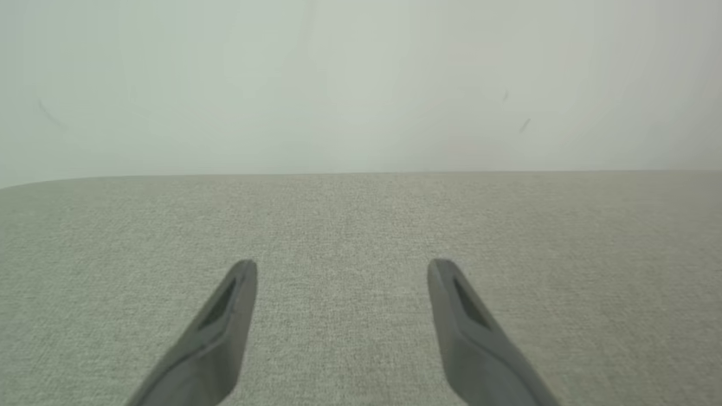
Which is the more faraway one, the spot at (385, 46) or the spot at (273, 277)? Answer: The spot at (385, 46).
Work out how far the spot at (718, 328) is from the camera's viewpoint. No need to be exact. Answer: About 21 cm.
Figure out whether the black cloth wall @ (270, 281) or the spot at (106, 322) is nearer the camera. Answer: I'd need a view that shows the black cloth wall, and this one doesn't.
